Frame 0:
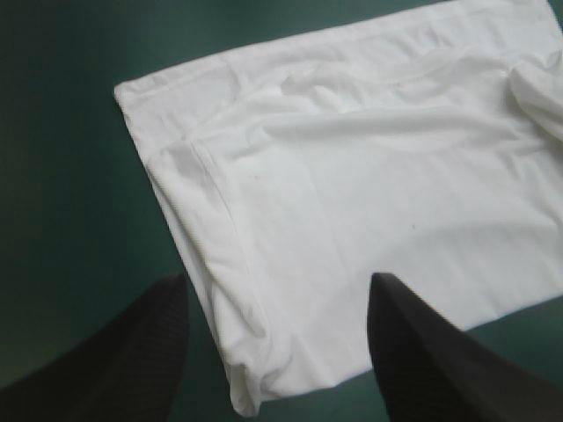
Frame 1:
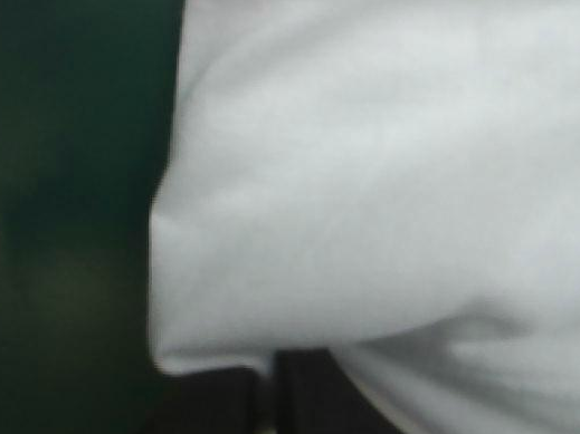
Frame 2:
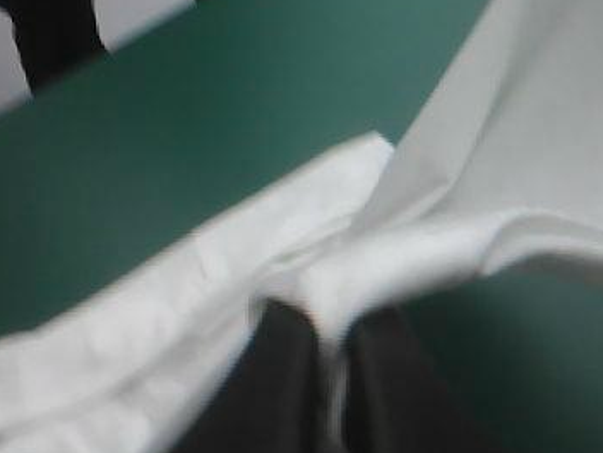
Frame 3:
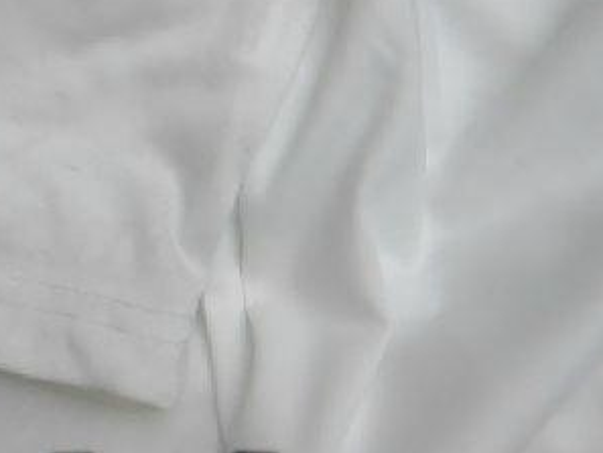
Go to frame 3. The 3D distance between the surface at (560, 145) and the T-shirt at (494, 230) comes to 2.6cm.
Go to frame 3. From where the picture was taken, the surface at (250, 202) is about 23.8cm away.
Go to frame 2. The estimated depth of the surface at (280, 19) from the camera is 71.6cm.
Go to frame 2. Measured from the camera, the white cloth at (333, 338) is 11.2cm away.
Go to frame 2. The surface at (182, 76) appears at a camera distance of 70.7cm.
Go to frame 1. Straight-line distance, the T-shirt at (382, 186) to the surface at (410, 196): 0.5cm.
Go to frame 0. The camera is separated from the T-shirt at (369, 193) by 42.0cm.
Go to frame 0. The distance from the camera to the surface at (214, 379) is 35.7cm.
